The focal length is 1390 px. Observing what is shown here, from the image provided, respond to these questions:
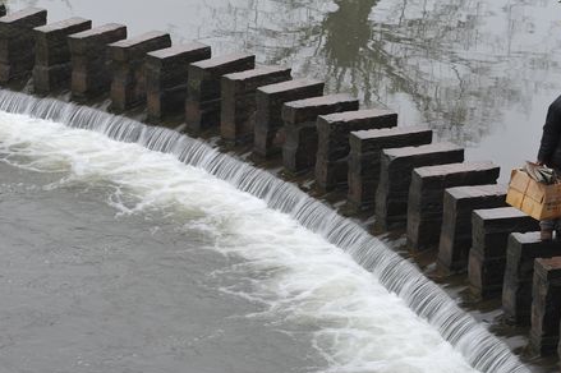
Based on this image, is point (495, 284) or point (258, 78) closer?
point (495, 284)

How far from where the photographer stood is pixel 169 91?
63.5 feet

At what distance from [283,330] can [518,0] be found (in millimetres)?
13906

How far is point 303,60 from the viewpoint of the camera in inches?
885

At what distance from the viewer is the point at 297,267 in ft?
50.1

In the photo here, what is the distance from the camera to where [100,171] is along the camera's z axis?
1791 cm

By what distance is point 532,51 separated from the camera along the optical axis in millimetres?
23244

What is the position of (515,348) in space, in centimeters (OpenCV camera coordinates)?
(222, 153, 1318)

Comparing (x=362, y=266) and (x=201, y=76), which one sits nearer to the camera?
(x=362, y=266)

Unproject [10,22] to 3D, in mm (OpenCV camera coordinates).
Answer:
(-4041, -2461, 20789)

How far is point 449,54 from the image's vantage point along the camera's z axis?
2299 centimetres

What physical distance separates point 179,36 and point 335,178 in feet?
24.5

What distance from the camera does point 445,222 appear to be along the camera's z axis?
1460 cm

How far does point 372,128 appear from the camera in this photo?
667 inches

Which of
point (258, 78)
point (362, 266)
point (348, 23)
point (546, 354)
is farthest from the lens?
point (348, 23)

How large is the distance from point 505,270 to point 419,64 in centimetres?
903

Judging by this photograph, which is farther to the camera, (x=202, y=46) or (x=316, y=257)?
(x=202, y=46)

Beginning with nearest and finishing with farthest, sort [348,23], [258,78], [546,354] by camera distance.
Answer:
[546,354]
[258,78]
[348,23]

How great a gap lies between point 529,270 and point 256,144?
18.4 ft

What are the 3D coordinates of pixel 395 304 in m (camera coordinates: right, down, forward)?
(1.20, 1.24, 14.55)

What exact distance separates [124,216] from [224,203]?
130 centimetres

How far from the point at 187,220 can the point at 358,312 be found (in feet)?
9.84

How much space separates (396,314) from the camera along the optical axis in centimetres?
1430
